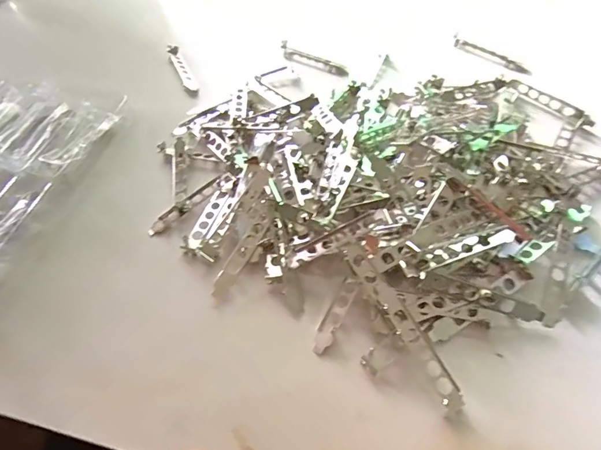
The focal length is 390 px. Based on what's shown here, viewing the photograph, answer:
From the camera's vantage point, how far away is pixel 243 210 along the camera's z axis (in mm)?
434

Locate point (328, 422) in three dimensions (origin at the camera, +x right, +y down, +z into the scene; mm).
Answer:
(25, 175, 342)

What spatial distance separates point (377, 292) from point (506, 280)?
0.13 m

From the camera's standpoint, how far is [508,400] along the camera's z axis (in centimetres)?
33.2

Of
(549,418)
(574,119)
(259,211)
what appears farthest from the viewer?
(574,119)

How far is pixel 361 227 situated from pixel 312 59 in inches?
14.03

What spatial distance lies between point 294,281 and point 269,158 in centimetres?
16.0

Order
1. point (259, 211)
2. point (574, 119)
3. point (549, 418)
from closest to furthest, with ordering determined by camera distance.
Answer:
point (549, 418) < point (259, 211) < point (574, 119)

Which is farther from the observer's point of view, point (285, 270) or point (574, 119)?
point (574, 119)

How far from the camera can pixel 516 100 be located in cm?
52.4

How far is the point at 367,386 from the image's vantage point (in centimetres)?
34.8

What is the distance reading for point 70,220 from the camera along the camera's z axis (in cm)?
48.2

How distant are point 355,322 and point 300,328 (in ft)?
0.18

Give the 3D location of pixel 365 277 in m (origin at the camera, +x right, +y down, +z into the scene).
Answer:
(0.064, 0.051, 0.378)

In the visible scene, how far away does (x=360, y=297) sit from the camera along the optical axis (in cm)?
37.5

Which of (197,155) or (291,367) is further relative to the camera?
(197,155)

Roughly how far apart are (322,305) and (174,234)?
19.3cm

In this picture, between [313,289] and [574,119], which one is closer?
[313,289]

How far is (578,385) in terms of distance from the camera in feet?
1.09

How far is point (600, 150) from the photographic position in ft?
1.56

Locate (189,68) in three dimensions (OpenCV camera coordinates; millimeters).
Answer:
(-180, -253, 623)

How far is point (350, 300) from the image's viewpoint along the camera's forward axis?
0.38 metres

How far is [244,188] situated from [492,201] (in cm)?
26.7
